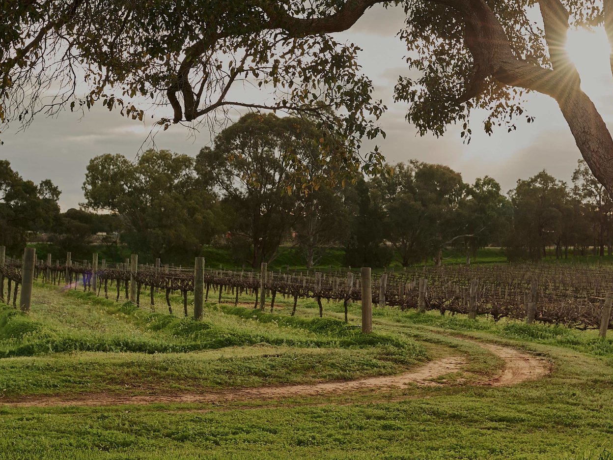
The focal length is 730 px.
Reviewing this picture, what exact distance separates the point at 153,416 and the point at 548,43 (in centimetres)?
614

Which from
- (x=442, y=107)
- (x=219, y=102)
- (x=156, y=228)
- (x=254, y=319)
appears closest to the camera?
(x=219, y=102)

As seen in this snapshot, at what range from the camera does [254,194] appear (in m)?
56.0

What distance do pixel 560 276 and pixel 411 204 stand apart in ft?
57.8

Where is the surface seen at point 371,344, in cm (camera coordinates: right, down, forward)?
(147, 255, 1642)

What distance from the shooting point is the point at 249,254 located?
2324 inches

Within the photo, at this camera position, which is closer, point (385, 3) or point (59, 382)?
point (385, 3)

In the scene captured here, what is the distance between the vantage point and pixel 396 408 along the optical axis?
9689mm

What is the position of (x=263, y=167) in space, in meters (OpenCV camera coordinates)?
(-2.97, -4.35, 50.56)

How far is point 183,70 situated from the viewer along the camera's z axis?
26.3 ft

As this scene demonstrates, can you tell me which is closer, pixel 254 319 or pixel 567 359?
pixel 567 359

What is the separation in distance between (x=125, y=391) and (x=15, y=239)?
6982cm

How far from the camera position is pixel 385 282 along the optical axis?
3496 cm

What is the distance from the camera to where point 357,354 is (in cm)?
1483

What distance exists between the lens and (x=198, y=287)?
65.1 feet

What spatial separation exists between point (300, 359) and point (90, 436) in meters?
6.39

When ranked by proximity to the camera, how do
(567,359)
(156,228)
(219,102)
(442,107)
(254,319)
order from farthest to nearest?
(156,228) > (254,319) > (567,359) > (442,107) > (219,102)

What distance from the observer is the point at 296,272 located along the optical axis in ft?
206

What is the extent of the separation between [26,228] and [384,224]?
3667 centimetres

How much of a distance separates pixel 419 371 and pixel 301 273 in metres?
48.4

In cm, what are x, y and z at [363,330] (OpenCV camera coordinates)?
(136, 237, 1739)

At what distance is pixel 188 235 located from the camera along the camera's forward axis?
5804 cm
